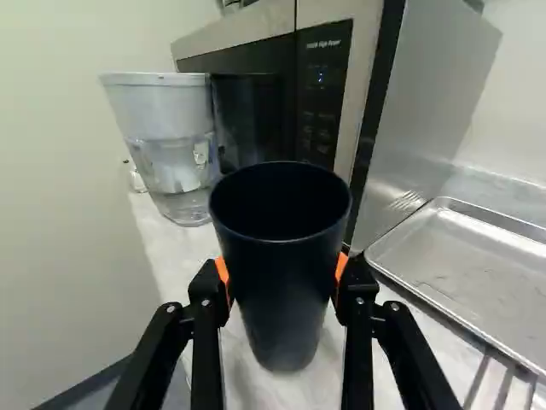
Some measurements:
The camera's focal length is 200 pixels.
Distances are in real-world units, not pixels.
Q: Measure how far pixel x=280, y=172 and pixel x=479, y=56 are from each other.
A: approx. 35.9 cm
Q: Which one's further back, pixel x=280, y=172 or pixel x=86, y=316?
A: pixel x=86, y=316
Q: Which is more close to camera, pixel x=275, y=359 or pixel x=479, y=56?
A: pixel x=275, y=359
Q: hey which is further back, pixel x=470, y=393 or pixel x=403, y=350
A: pixel x=470, y=393
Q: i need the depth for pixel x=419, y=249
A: approx. 34.4 cm
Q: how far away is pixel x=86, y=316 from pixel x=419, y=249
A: approx. 109.0 cm
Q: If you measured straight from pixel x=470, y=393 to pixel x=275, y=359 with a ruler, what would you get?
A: approx. 19.4 cm
